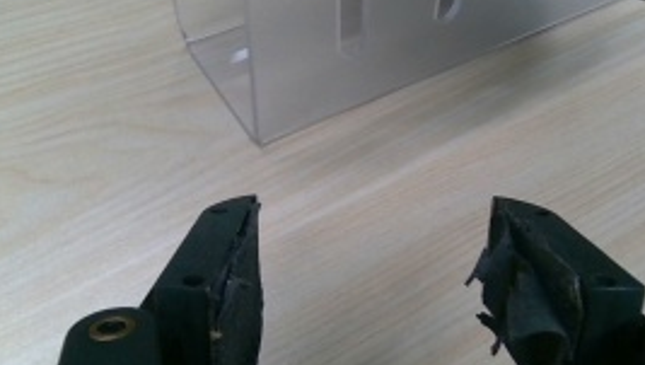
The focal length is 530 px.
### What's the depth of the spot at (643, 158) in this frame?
Somewhere near 18.9 centimeters.

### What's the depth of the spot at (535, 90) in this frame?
Somewhere near 20.8 centimeters.

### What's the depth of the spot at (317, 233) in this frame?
Somewhere near 16.4 centimeters.

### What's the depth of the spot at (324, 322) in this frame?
Somewhere near 14.5 centimeters.

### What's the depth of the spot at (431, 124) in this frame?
Somewhere near 19.5 centimeters.

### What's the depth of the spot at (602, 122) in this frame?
Somewhere near 19.9 centimeters.

